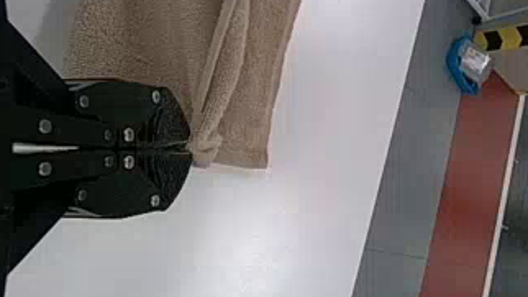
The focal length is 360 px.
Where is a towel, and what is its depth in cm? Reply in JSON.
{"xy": [154, 25], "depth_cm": 25.4}
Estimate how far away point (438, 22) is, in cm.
194.6
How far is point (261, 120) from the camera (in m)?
0.317
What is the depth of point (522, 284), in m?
3.029
